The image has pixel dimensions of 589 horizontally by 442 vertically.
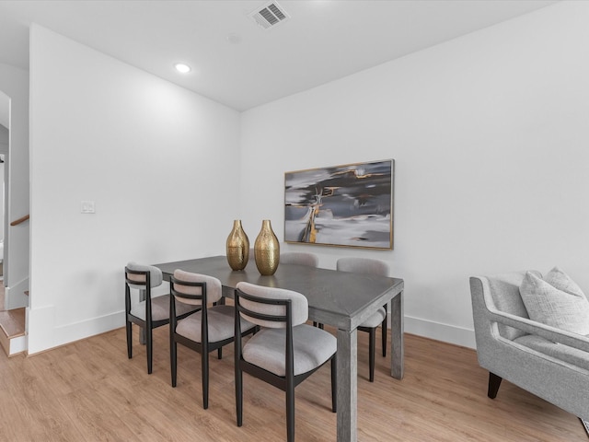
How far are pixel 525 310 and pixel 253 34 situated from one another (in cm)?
305

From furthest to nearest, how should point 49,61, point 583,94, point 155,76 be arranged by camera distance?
point 155,76 > point 49,61 > point 583,94

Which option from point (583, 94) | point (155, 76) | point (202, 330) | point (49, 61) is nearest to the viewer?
point (202, 330)

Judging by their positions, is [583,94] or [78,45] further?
[78,45]

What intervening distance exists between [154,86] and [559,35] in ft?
12.7

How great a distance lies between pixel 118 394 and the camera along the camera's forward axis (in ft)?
5.93

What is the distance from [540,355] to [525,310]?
1.31 feet

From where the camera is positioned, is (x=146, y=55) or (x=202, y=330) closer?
(x=202, y=330)

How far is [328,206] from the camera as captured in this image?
328 centimetres

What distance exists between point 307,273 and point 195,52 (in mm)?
2481

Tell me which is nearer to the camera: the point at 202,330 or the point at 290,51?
the point at 202,330

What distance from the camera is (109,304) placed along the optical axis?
2.86 m

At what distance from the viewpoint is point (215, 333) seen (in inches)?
69.7

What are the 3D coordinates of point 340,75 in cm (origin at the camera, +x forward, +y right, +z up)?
(320, 54, 170)

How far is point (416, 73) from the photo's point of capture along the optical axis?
2738 mm

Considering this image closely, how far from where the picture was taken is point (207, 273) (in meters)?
2.17

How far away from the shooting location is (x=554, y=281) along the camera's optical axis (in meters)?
1.78

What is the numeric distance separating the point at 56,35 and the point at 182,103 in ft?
4.18

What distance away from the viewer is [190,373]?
2.07 meters

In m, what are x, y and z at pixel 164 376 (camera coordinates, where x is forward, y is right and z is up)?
(2.02, -0.97, -1.15)

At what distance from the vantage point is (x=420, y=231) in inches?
107

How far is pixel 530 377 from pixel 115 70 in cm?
423

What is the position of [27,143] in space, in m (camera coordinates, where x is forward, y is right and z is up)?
(3.09, -3.03, 0.88)
